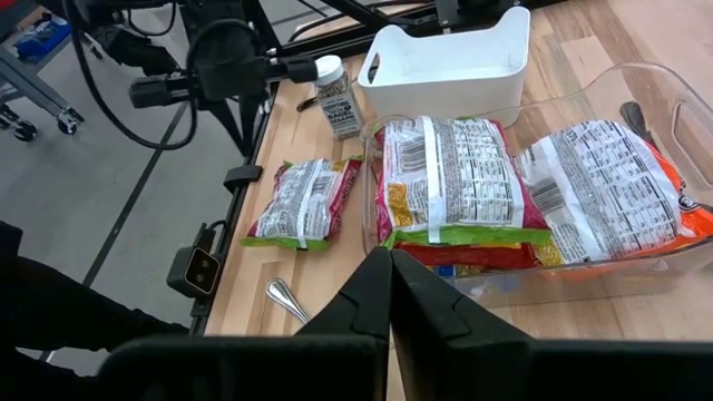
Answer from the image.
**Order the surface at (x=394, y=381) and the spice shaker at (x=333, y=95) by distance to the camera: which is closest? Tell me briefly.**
The surface at (x=394, y=381).

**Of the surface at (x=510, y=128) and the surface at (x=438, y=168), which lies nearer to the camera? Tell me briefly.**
Looks like the surface at (x=438, y=168).

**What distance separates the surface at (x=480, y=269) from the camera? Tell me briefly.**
The depth is 28.4 cm.

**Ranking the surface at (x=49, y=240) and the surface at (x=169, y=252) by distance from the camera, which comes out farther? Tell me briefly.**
The surface at (x=49, y=240) lies farther out.

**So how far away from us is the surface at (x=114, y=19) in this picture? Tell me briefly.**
Depth: 31.5 cm.

